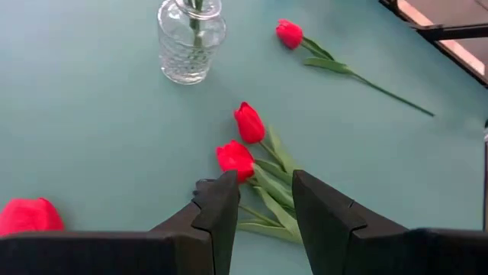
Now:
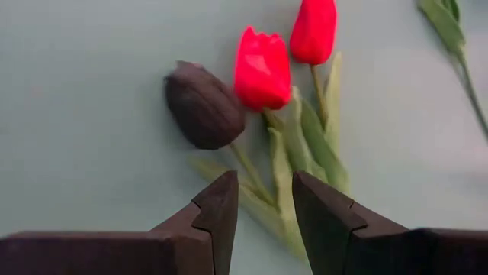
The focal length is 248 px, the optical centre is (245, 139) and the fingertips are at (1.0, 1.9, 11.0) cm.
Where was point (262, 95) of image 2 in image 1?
[240, 173]
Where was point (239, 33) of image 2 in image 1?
[213, 149]
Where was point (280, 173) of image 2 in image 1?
[272, 206]
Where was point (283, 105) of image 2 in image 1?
[254, 172]
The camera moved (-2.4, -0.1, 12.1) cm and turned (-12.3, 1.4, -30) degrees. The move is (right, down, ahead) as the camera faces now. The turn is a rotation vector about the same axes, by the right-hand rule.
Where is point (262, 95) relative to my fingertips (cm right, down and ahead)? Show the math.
Same point in image 1: (240, 173)
Lens distortion: small
Corrected for the turn = (240, 173) rotated by (12.3, -1.4, 30) degrees = (232, 113)
Disparity in x = 232 - 262 = -30 px
Pixels from centre = 232 - 245 = -13 px
Depth = (focal length * move right - pixels from centre * move ahead) / disparity = (248 * (-2.4) - (-13) * 12.1) / (-30) = (-595.2 - (-157.3)) / (-30) = -437.9 / (-30) = 14.6 cm
Right of the camera = (x - centre x) * depth / focal length = (262 - 245) * 14.6 / 248 = 1.0 cm
Down from the camera = (y - centre y) * depth / focal length = (95 - 139) * 14.6 / 248 = -2.6 cm
From the fingertips = (right, down, depth) - fingertips = (1.0, -2.6, 14.6) - (1.0, 1.9, 11.0) = (0.0, -4.5, 3.6) cm
Would closing now pinch that exact spot? no
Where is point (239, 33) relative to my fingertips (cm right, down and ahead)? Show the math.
Same point in image 1: (213, 149)
Lens distortion: small
Corrected for the turn = (213, 149) rotated by (12.3, -1.4, 30) degrees = (219, 78)
Disparity in y = 78 - 33 = 45 px
Pixels from centre = 78 - 139 = -61 px
Depth = (focal length * move down - pixels from centre * move ahead) / disparity = (248 * (-0.1) - (-61) * 12.1) / 45 = (-24.8 - (-738.1)) / 45 = 713.3 / 45 = 15.9 cm
Right of the camera = (x - centre x) * depth / focal length = (239 - 245) * 15.9 / 248 = -0.4 cm
Down from the camera = (y - centre y) * depth / focal length = (33 - 139) * 15.9 / 248 = -6.8 cm
From the fingertips = (right, down, depth) - fingertips = (-0.4, -6.8, 15.9) - (1.0, 1.9, 11.0) = (-1.4, -8.7, 4.9) cm
Would closing now pinch that exact spot? no
